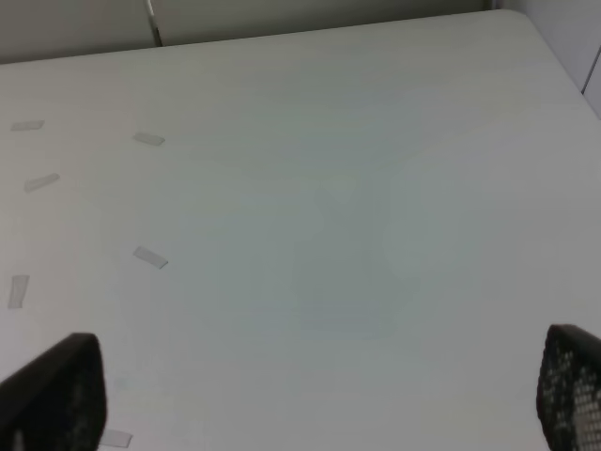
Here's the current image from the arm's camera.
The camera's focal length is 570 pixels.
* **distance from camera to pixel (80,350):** 101 mm
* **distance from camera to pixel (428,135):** 555 mm
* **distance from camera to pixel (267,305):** 436 mm
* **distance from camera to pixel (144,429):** 379 mm
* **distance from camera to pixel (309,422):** 377 mm
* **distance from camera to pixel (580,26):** 582 mm
